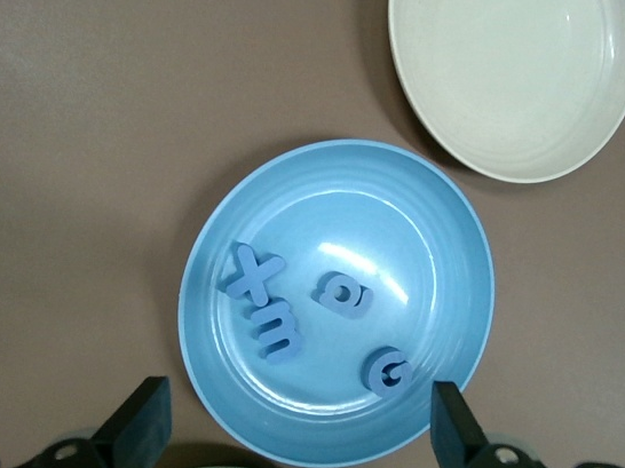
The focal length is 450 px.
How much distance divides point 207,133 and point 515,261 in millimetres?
232

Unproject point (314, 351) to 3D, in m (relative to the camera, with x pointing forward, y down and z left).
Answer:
(0.280, 0.074, -0.001)

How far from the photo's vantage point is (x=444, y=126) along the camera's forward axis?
28.4 cm

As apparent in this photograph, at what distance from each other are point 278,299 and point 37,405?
0.14 m

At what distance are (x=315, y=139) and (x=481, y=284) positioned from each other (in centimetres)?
14.3

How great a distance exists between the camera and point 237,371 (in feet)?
0.86

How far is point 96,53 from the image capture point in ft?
0.77

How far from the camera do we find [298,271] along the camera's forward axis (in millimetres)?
272

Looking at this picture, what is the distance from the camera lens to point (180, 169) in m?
0.25

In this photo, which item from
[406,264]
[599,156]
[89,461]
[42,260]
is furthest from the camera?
[599,156]

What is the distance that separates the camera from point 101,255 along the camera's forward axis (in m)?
0.25

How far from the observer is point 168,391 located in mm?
153

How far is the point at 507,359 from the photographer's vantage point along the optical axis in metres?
0.33

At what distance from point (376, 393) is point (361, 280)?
2.94 inches

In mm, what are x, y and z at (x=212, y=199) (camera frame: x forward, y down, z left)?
(259, -20, 58)

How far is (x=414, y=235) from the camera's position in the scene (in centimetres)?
28.9

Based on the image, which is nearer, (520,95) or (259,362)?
(259,362)

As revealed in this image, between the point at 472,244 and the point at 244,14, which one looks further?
the point at 472,244

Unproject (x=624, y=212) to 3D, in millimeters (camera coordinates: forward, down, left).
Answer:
(344, -17, -251)

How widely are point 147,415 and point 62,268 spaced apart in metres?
0.14

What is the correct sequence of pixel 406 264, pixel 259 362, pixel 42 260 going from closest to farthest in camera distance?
pixel 42 260 → pixel 259 362 → pixel 406 264

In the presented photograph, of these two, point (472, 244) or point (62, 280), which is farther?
point (472, 244)

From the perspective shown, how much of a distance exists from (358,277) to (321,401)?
0.08 metres
